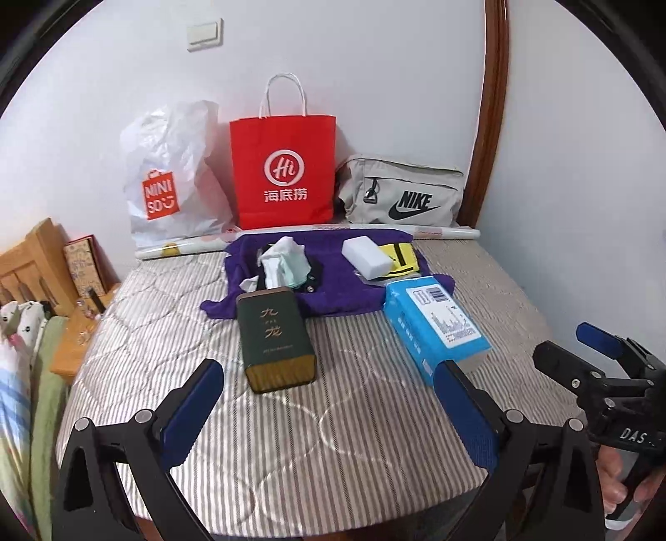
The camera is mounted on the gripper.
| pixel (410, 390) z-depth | 295 mm |
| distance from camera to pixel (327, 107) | 519 mm |
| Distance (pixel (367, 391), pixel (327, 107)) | 619 mm |
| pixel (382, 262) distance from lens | 407 mm |
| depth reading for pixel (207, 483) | 188 mm |
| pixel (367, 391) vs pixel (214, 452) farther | Pixel (367, 391) |
